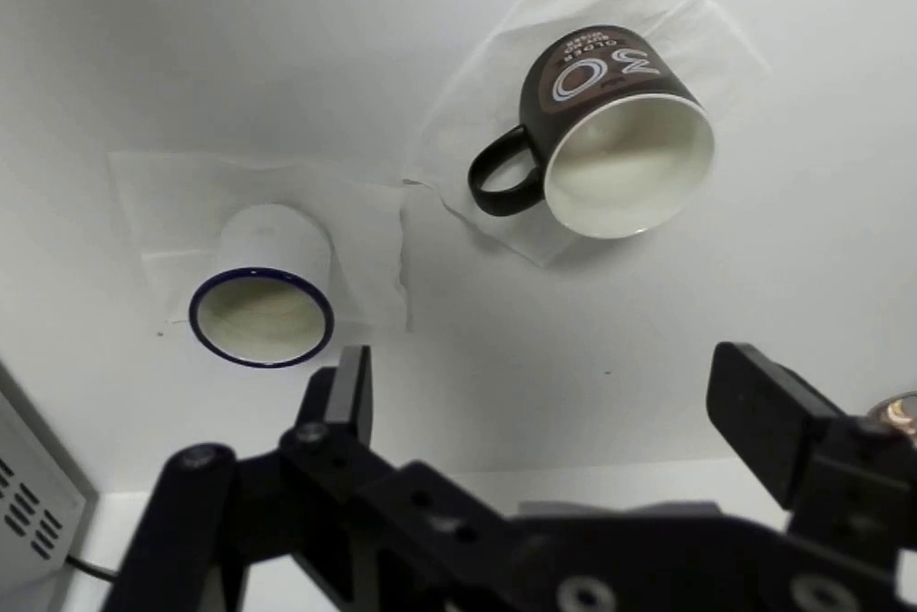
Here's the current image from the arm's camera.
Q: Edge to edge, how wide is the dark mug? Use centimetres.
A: around 11.2 centimeters
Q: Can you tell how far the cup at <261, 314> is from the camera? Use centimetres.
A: around 44.7 centimeters
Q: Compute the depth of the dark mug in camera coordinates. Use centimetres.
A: around 40.4 centimeters
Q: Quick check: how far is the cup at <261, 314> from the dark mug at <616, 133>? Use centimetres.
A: around 27.3 centimeters
